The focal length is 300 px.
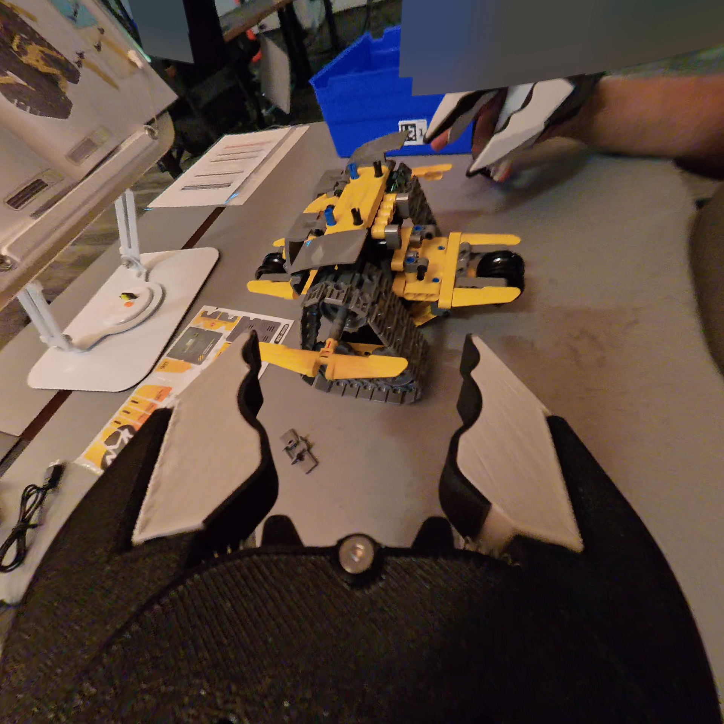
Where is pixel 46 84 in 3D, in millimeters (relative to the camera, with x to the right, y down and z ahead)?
(-241, -212, 232)

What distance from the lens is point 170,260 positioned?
1.390ft

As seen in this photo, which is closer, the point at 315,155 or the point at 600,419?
the point at 600,419

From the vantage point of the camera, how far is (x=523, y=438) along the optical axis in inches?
3.11

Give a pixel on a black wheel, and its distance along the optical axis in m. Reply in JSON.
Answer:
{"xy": [503, 266], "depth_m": 0.195}

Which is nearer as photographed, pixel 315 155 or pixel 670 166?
pixel 670 166

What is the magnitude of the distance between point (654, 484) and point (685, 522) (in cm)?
2.0

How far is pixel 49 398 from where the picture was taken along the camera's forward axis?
322 millimetres

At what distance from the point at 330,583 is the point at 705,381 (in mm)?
278

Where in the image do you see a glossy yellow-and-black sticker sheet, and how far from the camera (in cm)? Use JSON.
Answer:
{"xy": [164, 387], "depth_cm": 29.7}

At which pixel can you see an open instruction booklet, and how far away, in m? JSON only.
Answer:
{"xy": [58, 98], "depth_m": 0.237}

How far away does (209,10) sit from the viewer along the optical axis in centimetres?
151.5

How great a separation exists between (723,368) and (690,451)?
0.069 metres

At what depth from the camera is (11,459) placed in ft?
0.951

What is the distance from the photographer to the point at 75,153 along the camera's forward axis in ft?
0.795

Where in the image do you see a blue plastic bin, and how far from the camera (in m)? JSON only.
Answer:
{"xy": [364, 98], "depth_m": 0.411}

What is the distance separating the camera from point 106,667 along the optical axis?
40 mm

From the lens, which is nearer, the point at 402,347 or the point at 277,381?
the point at 402,347

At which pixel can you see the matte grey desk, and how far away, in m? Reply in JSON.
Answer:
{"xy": [587, 352], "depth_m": 0.229}

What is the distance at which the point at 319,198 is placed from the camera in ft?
0.669

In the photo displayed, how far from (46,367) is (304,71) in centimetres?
429.5

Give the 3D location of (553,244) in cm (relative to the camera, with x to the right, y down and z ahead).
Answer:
(18.8, -11.6, 29.8)
